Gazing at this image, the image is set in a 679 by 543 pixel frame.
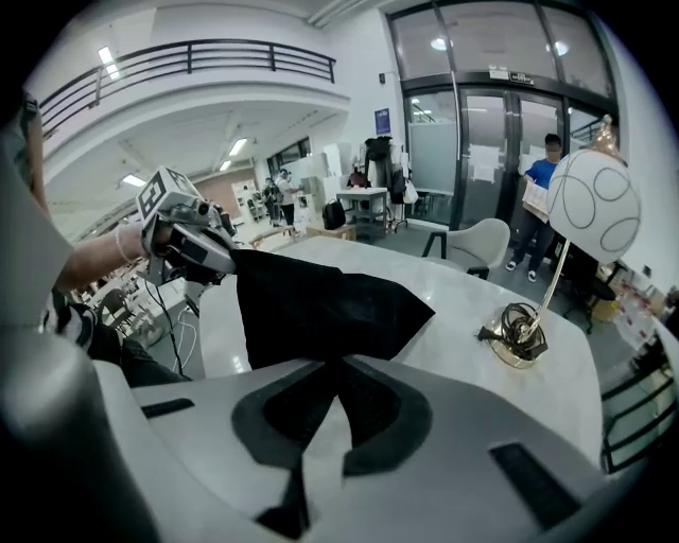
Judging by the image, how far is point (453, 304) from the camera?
343mm

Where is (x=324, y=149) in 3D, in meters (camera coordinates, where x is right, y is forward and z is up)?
(-0.301, 2.812, 2.628)

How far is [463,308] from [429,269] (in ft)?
0.565

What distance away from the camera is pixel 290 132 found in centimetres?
324.8

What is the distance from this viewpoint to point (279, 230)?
1242mm

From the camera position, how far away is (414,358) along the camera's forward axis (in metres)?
0.257

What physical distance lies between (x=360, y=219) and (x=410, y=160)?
1.471 metres

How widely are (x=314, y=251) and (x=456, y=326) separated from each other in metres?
0.567

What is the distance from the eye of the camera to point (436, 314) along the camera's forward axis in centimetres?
33.0

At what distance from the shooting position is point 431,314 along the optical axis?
1.061 ft

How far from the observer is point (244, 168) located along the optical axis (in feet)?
13.241

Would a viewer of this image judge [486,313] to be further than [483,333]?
Yes

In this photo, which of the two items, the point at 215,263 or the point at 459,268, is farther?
the point at 459,268

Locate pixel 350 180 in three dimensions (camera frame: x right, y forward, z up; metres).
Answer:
(0.227, 2.767, 1.792)

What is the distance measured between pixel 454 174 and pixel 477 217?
816mm

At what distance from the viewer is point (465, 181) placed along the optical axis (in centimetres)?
196.9

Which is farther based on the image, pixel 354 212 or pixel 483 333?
pixel 354 212
